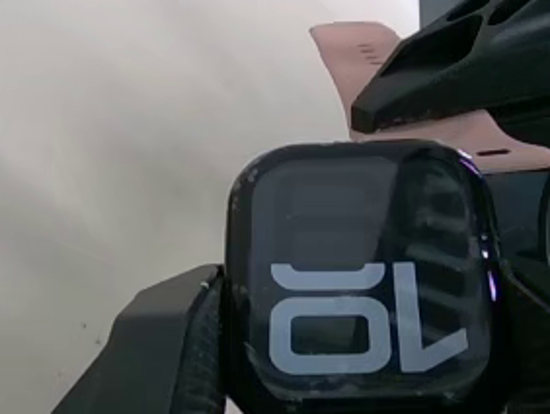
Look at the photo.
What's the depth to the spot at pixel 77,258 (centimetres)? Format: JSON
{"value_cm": 18.9}

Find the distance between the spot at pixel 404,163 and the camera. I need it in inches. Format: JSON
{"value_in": 3.9}

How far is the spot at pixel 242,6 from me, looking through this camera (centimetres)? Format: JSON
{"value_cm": 33.7}

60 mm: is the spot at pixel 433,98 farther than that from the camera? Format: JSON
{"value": true}

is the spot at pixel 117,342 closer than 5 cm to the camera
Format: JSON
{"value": false}

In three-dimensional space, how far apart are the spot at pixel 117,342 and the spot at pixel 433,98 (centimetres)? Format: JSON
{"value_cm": 5.8}

